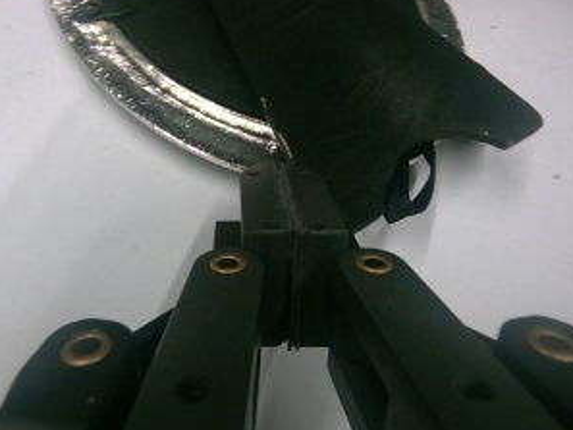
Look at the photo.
Prompt: So how far is pixel (203, 164) from pixel (483, 201)? [centimetres]
Response: 8.1 centimeters

Prompt: camera distance: pixel (352, 384) less than pixel (483, 201)? Return a boolean.
Response: True

Prompt: I want to know how far pixel (203, 164) is from the camera. [centimetres]
Response: 11.9 centimeters

Prompt: Which would the camera see as farther away: pixel (508, 31) or pixel (450, 145)?
Response: Pixel (508, 31)

Prompt: What distance separates pixel (267, 359) from the camera? [centimetres]
Response: 9.8 centimeters

Prompt: What distance is pixel (518, 24) from the camera at? [centimetres]
Response: 16.2 centimeters

Prompt: Find the distance between pixel (518, 24) and pixel (450, 145). [centimetres]
Response: 6.7 centimeters

